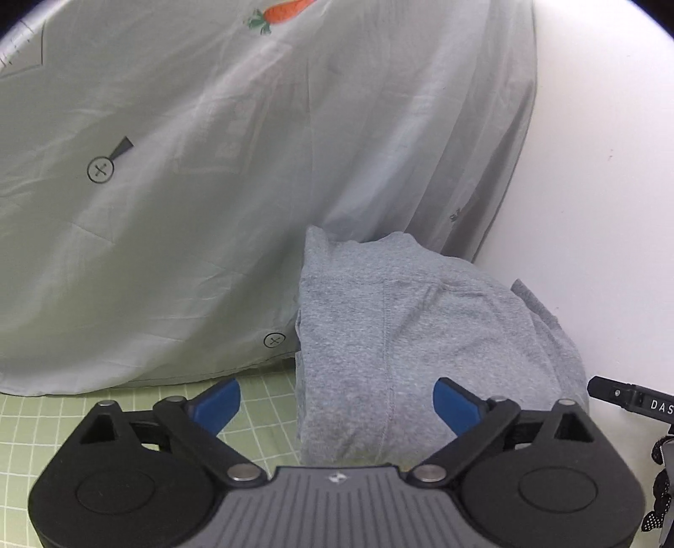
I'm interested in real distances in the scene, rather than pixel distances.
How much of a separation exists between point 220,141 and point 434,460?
0.29m

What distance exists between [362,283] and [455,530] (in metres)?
0.24

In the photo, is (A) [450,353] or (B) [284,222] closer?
(A) [450,353]

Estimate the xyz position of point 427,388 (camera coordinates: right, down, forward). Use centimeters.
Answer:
(6.7, 6.0, 21.8)

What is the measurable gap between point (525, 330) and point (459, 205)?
202 mm

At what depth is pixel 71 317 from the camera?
0.891ft

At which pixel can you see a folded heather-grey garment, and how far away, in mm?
(405,337), 255 mm

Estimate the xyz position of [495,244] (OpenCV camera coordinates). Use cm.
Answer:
(25.5, -10.0, 45.0)

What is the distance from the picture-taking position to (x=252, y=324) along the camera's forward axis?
0.37 meters

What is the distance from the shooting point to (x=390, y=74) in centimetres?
26.6

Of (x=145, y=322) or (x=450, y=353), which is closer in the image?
(x=450, y=353)

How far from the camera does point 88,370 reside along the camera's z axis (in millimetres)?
312

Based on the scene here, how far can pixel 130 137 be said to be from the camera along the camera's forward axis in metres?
0.21

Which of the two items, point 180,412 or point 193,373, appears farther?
point 193,373

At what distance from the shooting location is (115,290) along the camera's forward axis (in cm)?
28.2

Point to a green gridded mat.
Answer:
(77,415)

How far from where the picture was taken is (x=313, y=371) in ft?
0.74

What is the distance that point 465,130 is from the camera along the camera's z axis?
33.2cm

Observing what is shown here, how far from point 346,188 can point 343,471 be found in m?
0.31
